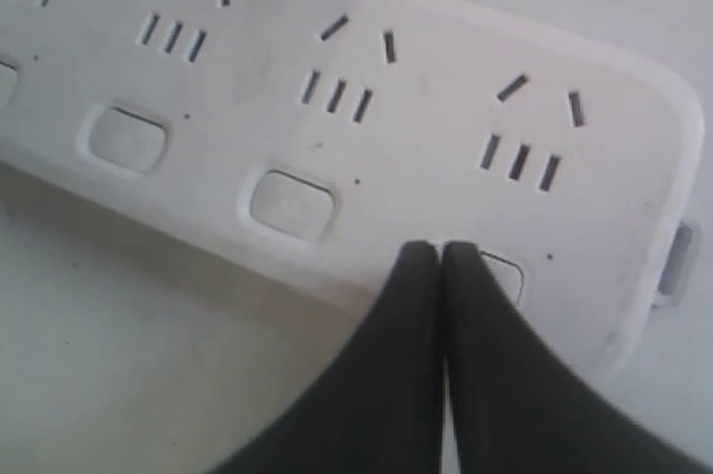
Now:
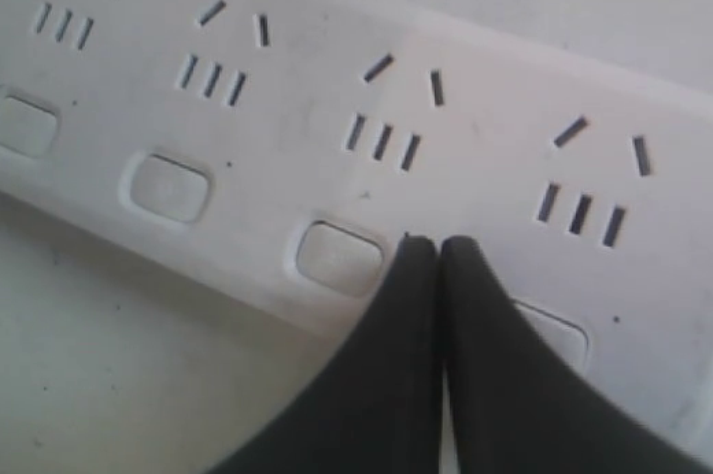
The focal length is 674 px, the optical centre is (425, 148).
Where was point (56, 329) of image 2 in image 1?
[72, 326]
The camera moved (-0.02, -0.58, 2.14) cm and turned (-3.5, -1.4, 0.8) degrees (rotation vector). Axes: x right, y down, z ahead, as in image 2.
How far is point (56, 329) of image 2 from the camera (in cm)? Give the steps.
Same point in image 1: (72, 326)
Lens distortion: small
Without the rotation = (72, 326) rotated by (3.5, 1.4, -0.8) degrees = (100, 285)
Shift in x = 100 − 56 = 44 px
Pixels from centre = 100 − 425 = -325 px
Depth = (focal length × move right − pixels from centre × move ahead) ÷ shift = (674 × (-0.02) − (-325) × 2.14) ÷ 44 = (-13.48 − (-695.5)) ÷ 44 = 682.02 ÷ 44 = 15.5 cm
